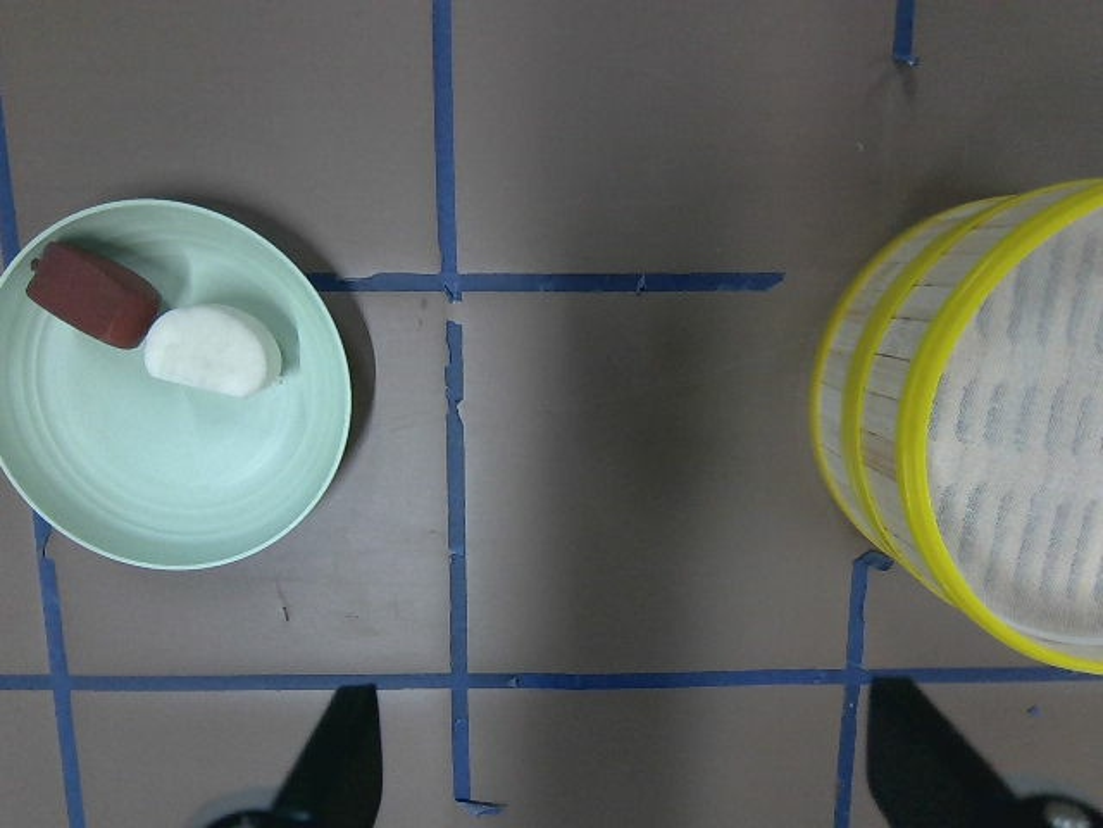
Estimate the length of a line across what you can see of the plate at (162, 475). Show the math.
Real size ≈ 20.0 cm
Edge pixels: (175, 202), (175, 568)
Size in pixels = 568 − 202 = 366 px
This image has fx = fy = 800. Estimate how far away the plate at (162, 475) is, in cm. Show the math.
Depth = focal length × real size / size in pixels = 800 × 20.0 / 366 = 43.7 cm
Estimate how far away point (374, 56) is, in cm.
42.2
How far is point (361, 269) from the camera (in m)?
0.44
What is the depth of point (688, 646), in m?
0.48
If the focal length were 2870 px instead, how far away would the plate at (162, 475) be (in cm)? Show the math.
Depth = focal length × real size / size in pixels = 2870 × 20.0 / 366 = 156.8 cm
